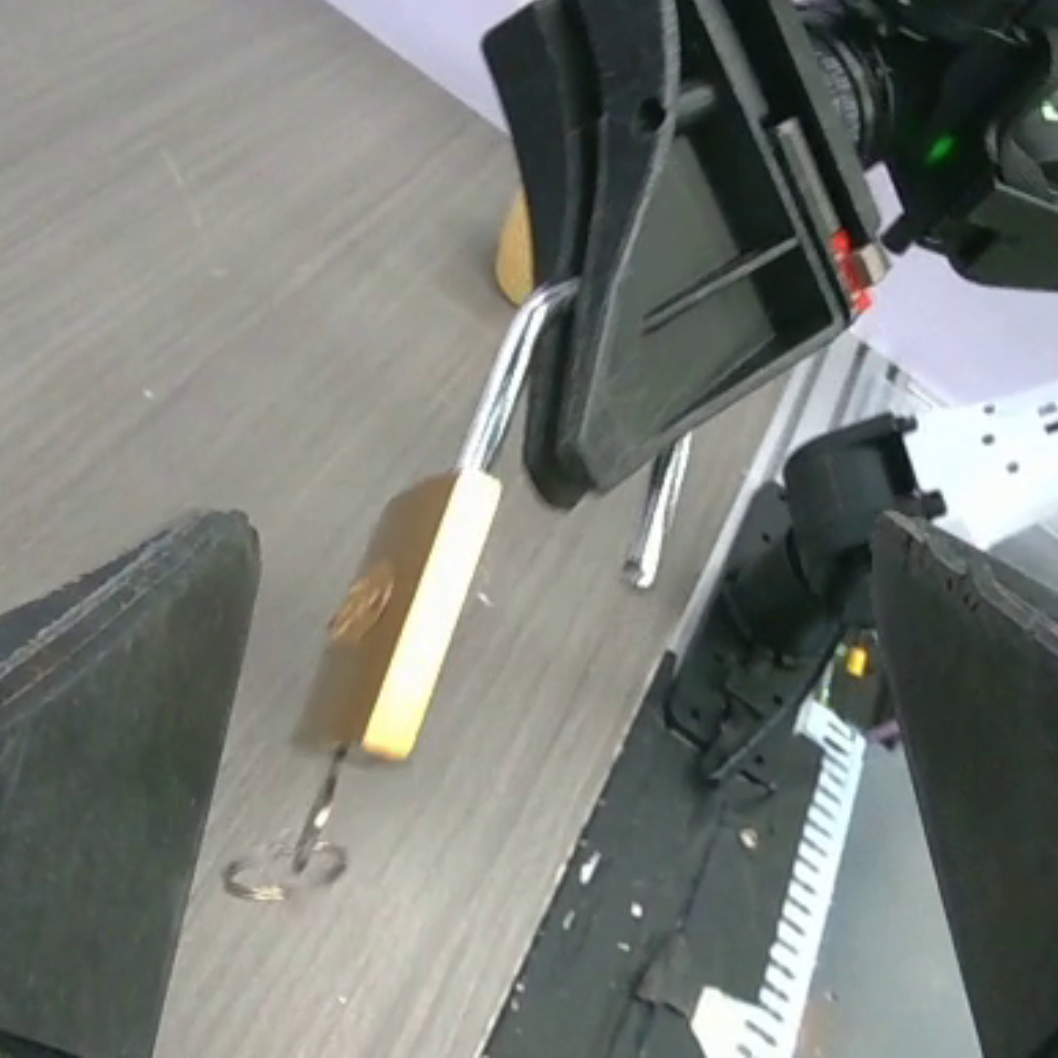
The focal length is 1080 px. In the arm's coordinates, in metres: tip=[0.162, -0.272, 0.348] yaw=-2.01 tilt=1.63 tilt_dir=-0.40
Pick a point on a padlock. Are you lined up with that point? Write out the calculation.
Padlock: pixel (389, 632)
Where the gripper would land if lowered straight down: (453, 683)
Offset right in the image ≈ -0.011 m
Offset up in the image ≈ 0.008 m
Image right, in the arm's axes = (cos(yaw), sin(yaw)) = (cos(-2.01), sin(-2.01)) = (-0.425, -0.905)
Image up, in the arm's axes = (-sin(yaw), cos(yaw)) = (0.905, -0.425)
Move = offset right * image right + offset up * image up = -0.011 * (-0.425, -0.905) + 0.008 * (0.905, -0.425) = (0.012, 0.007) m
Target = tip + move = (0.162, -0.272) + (0.012, 0.007) = (0.174, -0.265) m
Distance to move = sqrt(0.012^2 + 0.007^2) = 0.014 m
Lined up (within 0.02 m)? 0.014 < 0.02, so yes
